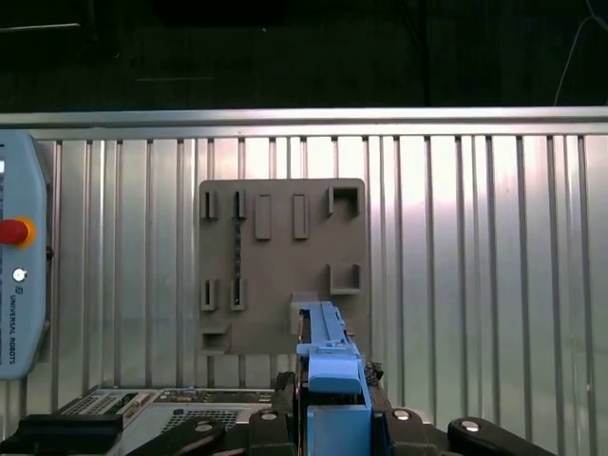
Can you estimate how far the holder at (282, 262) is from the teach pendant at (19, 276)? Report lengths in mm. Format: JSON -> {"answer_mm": 308}
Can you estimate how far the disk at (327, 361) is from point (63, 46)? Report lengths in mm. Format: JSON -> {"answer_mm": 1599}
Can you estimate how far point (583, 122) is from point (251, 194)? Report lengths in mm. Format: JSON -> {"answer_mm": 440}
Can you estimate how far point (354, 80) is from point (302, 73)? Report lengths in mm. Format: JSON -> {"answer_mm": 181}
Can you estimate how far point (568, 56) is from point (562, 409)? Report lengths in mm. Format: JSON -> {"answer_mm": 1329}
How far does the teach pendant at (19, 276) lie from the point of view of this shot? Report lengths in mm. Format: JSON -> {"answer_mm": 435}
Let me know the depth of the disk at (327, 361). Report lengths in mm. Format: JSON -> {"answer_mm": 138}
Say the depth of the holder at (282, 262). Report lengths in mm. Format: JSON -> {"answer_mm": 466}
